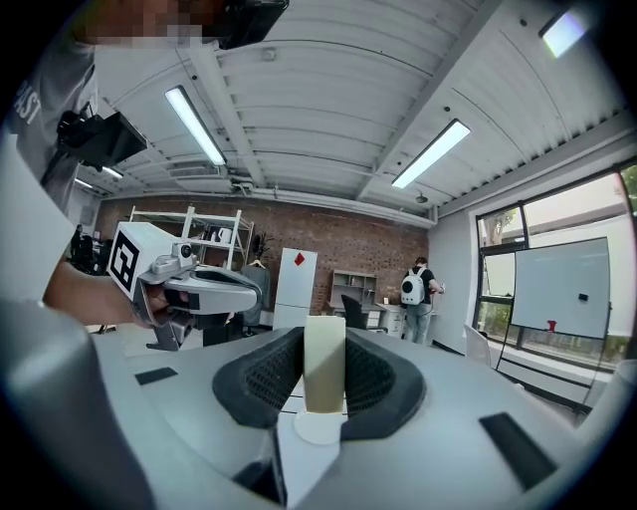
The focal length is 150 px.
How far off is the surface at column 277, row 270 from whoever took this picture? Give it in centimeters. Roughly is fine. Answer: The camera is 281 cm from the surface at column 277, row 270.
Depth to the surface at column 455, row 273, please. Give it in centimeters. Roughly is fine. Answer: Depth: 229 cm.
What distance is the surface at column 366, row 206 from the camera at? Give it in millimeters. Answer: The surface at column 366, row 206 sits about 2625 mm away.
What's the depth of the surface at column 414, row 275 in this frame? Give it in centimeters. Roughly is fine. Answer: Looks like 206 cm.
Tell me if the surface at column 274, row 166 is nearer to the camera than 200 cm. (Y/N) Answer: N
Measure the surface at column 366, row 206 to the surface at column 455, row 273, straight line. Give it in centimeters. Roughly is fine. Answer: It comes to 216 cm.
